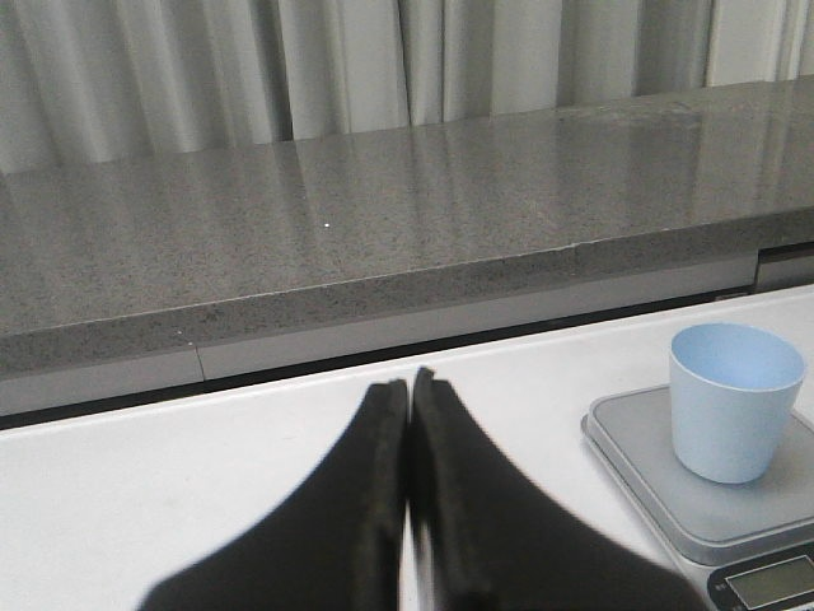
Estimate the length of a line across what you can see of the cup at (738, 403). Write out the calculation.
Physical size ≈ 10.1 cm
Opposite edges: (738, 325), (738, 483)
Size in the image = 483 - 325 = 158 px
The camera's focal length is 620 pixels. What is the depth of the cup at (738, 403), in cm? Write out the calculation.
Distance from the camera = focal length * physical size / size in the image = 620 * 10.1 / 158 = 39.6 cm
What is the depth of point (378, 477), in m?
0.079
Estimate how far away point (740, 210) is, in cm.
65.2
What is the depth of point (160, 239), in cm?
72.5
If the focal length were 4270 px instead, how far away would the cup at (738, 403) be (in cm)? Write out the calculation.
Distance from the camera = focal length * physical size / size in the image = 4270 * 10.1 / 158 = 273.0 cm
